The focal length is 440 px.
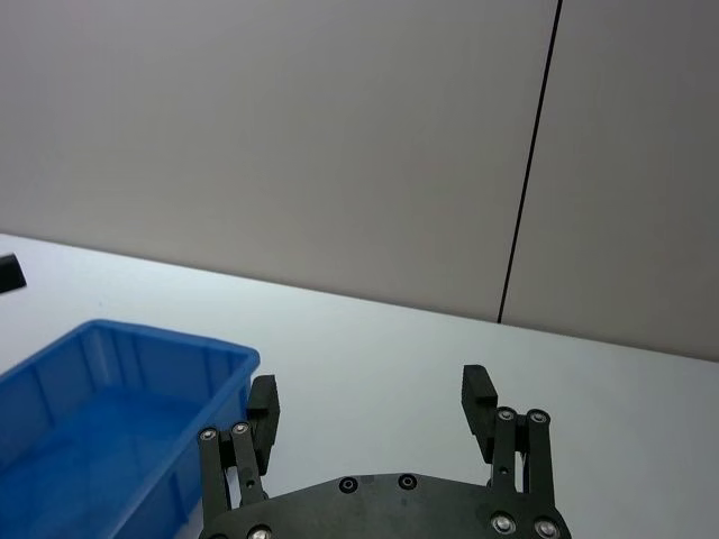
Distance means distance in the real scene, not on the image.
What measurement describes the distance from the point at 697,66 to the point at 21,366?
0.652 meters

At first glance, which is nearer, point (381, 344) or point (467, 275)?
point (381, 344)

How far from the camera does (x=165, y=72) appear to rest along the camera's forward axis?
0.578 metres

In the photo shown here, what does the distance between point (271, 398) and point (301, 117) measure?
461 mm

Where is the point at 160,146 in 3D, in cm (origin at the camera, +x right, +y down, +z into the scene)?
(-28.0, -17.6, 62.6)

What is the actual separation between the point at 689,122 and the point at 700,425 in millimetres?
295

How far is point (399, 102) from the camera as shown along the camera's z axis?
0.510 metres

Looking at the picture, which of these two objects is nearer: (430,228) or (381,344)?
(381,344)

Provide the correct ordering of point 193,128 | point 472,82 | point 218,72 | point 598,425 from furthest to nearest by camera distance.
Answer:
point 193,128 > point 218,72 > point 472,82 > point 598,425

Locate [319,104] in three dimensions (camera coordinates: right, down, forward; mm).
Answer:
(-46, -202, 538)

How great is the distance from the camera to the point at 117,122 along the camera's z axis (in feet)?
2.066

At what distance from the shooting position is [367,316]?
576 millimetres

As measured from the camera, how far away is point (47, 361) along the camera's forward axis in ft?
1.197

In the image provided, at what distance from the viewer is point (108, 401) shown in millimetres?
409

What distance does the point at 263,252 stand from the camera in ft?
2.119

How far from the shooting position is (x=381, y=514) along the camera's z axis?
0.316 ft

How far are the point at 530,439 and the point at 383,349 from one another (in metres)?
0.378

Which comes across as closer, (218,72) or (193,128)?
(218,72)

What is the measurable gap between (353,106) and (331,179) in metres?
0.094

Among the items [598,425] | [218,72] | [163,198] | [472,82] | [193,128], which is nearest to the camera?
[598,425]

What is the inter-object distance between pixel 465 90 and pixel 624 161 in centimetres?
18.5

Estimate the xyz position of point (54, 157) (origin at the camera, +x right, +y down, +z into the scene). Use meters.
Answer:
(-0.475, -0.177, 0.688)

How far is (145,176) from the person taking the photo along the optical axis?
653mm
